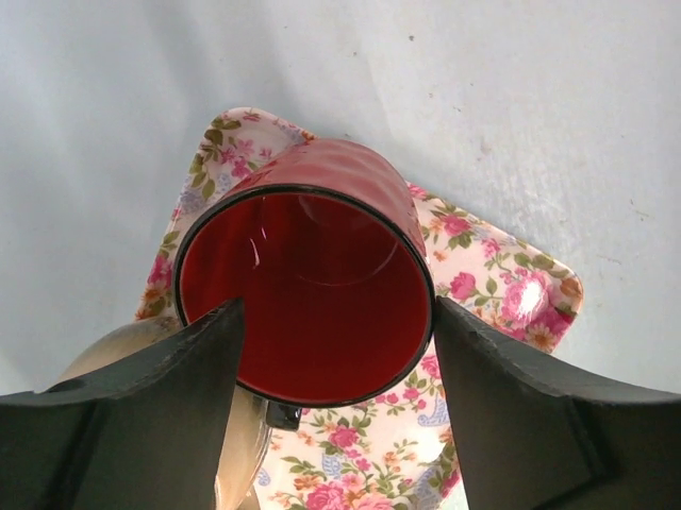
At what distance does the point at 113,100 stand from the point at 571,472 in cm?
24.0

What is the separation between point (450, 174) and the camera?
8.43 inches

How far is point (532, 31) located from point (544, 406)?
190 mm

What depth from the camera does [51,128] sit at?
21.4cm

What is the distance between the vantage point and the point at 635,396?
6.1cm

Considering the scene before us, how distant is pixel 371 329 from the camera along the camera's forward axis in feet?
0.585

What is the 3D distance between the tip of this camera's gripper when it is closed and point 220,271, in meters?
0.052

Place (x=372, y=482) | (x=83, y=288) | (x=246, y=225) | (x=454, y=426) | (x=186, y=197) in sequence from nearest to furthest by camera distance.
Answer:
(x=454, y=426)
(x=246, y=225)
(x=186, y=197)
(x=83, y=288)
(x=372, y=482)

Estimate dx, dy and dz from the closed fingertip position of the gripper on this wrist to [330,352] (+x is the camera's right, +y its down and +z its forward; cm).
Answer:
(-0.4, 2.2, 2.5)

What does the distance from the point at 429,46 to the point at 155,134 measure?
5.66 inches

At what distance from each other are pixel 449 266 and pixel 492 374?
13.8 centimetres

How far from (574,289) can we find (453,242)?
66 mm

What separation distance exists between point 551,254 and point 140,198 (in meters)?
0.224

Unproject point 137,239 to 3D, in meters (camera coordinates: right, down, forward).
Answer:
(-0.115, -0.010, 0.230)

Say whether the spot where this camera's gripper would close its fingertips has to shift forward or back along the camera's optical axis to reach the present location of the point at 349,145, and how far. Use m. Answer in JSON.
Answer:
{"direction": "forward", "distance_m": 0.052}

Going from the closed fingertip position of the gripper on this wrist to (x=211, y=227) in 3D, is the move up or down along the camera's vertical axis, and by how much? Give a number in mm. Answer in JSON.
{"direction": "up", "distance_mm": 28}

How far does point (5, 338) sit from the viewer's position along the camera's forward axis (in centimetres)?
25.1

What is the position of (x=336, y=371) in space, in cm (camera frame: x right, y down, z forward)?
(-0.3, 4.5, 16.4)

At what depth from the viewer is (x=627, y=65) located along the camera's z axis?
0.197 m

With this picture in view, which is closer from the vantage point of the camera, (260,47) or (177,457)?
(177,457)

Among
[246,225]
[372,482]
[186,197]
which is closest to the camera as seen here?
[246,225]

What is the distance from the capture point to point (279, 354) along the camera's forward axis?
0.562ft

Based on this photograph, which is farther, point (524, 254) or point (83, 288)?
point (83, 288)

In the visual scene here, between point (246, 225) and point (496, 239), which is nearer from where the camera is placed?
point (246, 225)

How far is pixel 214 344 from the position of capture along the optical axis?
11.6 centimetres

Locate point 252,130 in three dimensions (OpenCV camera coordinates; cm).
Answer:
(-4.6, -6.4, 20.8)

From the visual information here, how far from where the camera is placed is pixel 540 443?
0.070 metres
